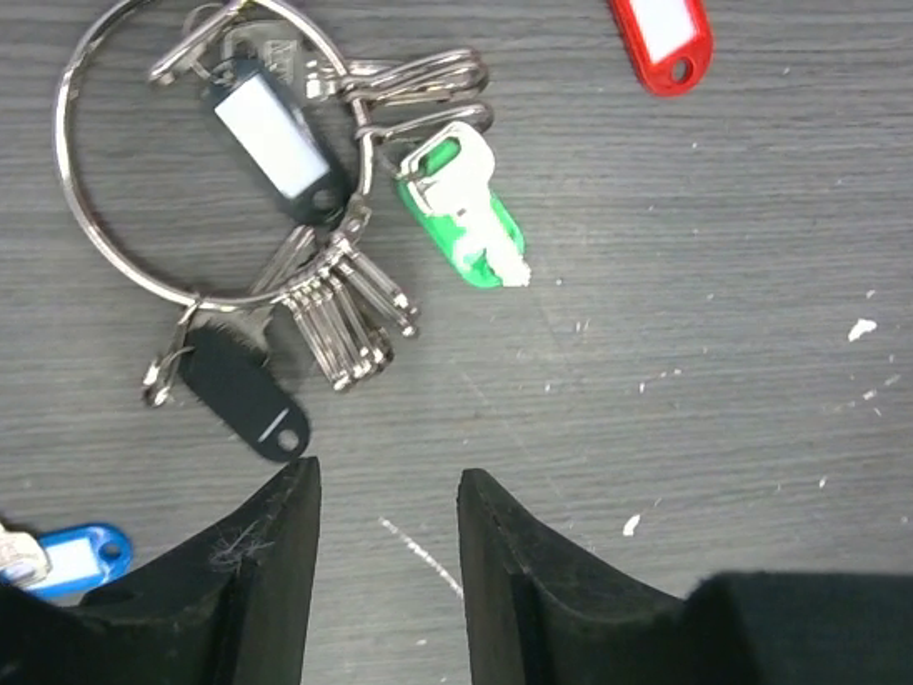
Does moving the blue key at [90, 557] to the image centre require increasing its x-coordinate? yes
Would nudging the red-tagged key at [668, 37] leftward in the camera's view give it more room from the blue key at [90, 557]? no
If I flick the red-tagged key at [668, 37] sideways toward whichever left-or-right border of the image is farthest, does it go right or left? left
